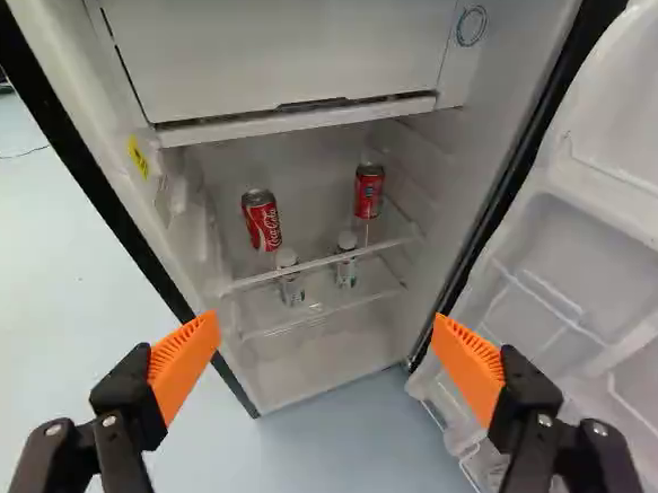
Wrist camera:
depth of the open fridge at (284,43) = 26.1 cm
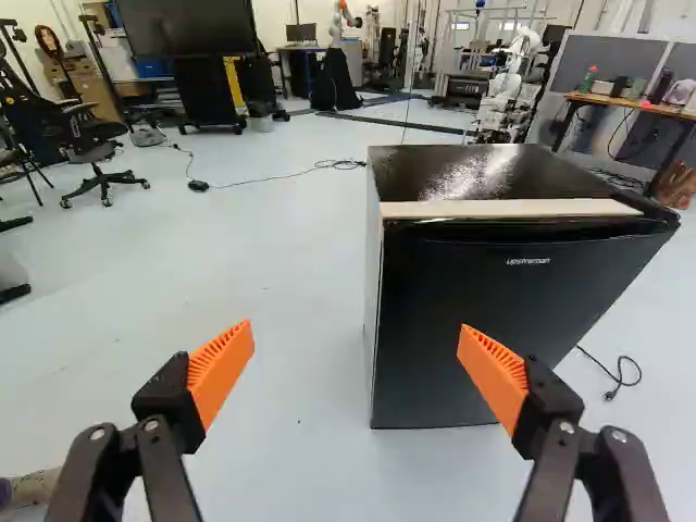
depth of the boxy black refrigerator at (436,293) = 46.7 cm
